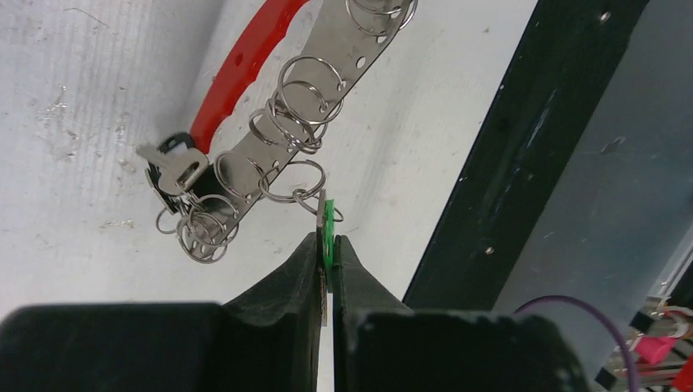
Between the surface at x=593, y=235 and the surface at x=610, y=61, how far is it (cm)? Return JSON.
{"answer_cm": 21.9}
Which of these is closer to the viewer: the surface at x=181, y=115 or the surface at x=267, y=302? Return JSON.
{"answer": "surface at x=267, y=302"}
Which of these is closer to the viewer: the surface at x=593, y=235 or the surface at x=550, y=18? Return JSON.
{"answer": "surface at x=550, y=18"}
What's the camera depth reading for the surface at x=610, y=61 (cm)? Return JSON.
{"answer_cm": 36.0}
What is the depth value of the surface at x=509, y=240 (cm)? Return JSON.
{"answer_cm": 39.7}
